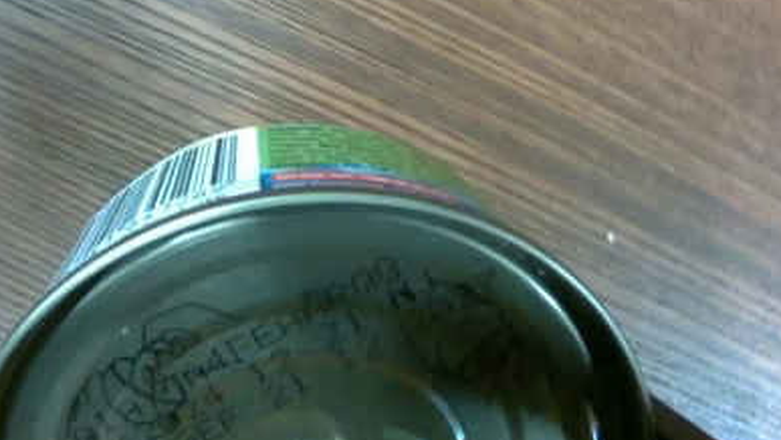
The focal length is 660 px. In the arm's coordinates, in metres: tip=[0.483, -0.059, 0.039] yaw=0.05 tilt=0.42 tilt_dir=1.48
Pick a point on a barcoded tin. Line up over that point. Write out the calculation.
Barcoded tin: at (307, 360)
Spot straight below the gripper: (313, 404)
Gap right in the picture ~ -0.002 m
Gap up in the picture ~ 0.014 m
Picture right, in the arm's axes = (cos(yaw), sin(yaw)) = (cos(0.05), sin(0.05)) = (0.999, 0.050)
Picture up, in the arm's axes = (-sin(yaw), cos(yaw)) = (-0.050, 0.999)
Move = gap right * picture right + gap up * picture up = -0.002 * (0.999, 0.050) + 0.014 * (-0.050, 0.999) = (-0.003, 0.014) m
Goal = tip + move = (0.483, -0.059) + (-0.003, 0.014) = (0.480, -0.045) m
Distance to move = sqrt((-0.003)**2 + 0.014**2) = 0.014 m
Lined up before the move (within 0.02 m)? 0.014 < 0.02, so yes
